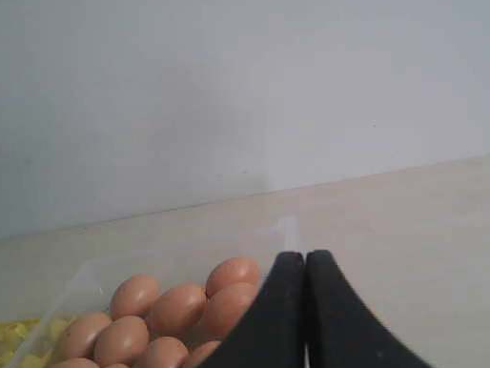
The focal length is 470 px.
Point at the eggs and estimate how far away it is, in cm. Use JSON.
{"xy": [176, 306], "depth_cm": 44.1}
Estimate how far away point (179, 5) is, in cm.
61.3
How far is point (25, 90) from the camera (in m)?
0.663
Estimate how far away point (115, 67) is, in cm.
64.7
